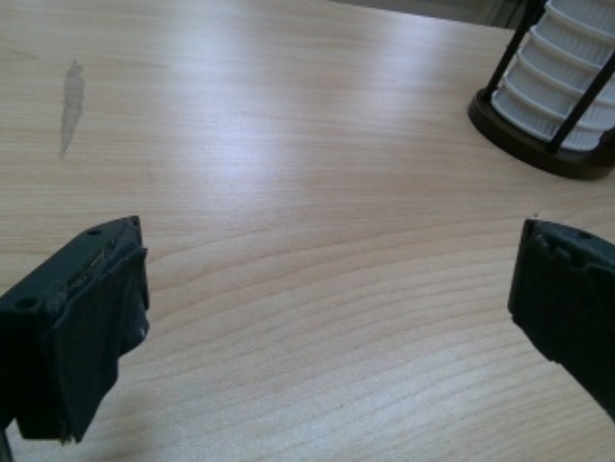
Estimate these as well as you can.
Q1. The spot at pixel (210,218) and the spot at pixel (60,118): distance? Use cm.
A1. 9.5 centimetres

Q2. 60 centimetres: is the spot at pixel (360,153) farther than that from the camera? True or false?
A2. false

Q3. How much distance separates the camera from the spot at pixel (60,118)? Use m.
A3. 0.192 metres

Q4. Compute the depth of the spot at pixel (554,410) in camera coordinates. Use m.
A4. 0.146 metres

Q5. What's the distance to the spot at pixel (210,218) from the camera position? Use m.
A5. 0.170 metres

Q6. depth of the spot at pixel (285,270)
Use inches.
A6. 6.3 inches

